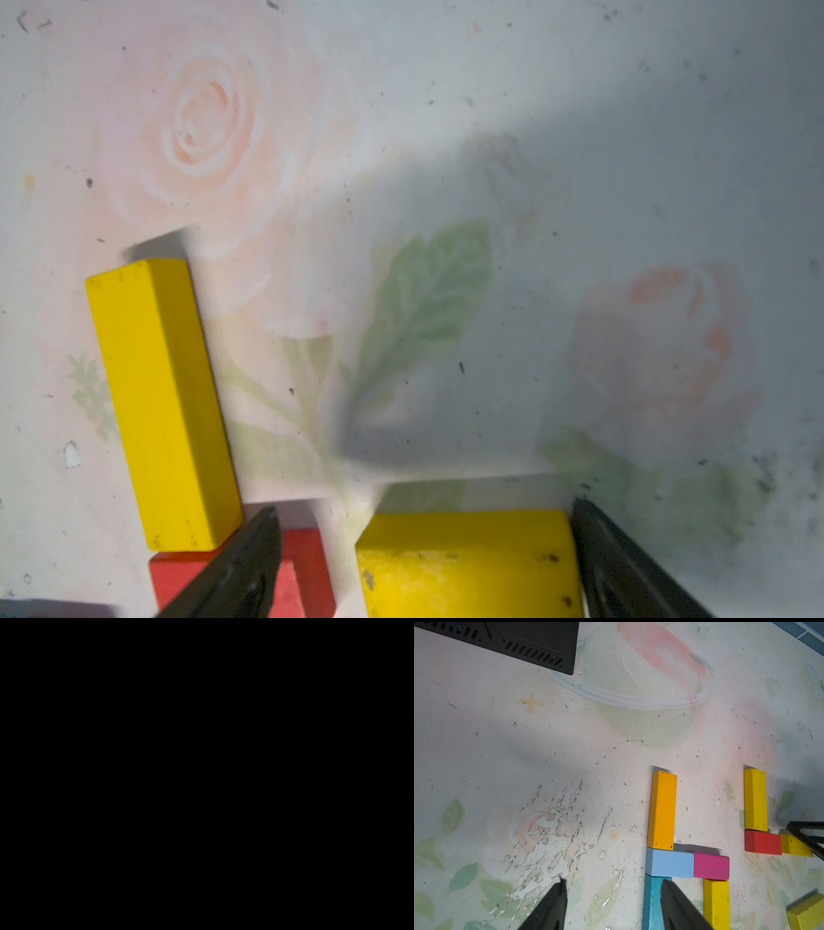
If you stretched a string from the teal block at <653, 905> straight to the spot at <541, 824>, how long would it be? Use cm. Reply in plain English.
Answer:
I get 15.0 centimeters.
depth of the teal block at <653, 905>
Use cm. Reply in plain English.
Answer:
The depth is 19.1 centimeters.
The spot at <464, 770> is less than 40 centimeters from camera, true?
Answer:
yes
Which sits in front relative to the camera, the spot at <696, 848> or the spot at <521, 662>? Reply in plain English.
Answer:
The spot at <521, 662>.
